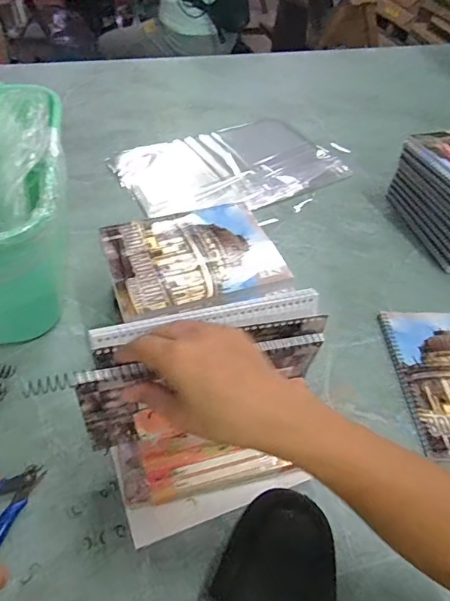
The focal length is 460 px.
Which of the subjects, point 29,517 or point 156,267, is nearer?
point 29,517

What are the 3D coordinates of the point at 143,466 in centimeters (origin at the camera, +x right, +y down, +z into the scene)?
(-8.0, 15.9, 46.1)

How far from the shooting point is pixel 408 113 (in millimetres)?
1054

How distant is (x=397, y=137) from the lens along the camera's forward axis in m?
0.961

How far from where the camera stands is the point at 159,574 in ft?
1.418

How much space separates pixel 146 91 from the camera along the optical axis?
1031mm

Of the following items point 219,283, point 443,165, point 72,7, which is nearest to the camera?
point 219,283

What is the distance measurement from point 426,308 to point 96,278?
0.465 meters

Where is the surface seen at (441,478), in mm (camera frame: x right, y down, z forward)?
(144, 117, 332)

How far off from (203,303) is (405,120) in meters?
0.788

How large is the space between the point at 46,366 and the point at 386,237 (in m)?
0.553

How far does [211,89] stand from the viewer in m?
1.084

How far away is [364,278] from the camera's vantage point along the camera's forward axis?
696 millimetres

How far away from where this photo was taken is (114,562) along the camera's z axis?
0.434 metres

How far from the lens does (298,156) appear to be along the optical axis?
905 millimetres

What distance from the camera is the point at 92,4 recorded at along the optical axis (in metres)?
2.233

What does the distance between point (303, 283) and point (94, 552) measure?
416 mm

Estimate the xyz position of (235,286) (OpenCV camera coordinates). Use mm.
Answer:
(11, -17, 527)

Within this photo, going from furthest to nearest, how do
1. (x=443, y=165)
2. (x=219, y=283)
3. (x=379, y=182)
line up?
(x=379, y=182)
(x=443, y=165)
(x=219, y=283)

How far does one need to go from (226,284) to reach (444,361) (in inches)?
11.65

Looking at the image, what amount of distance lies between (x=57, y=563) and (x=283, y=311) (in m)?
0.302

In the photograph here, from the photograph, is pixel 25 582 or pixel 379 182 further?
pixel 379 182
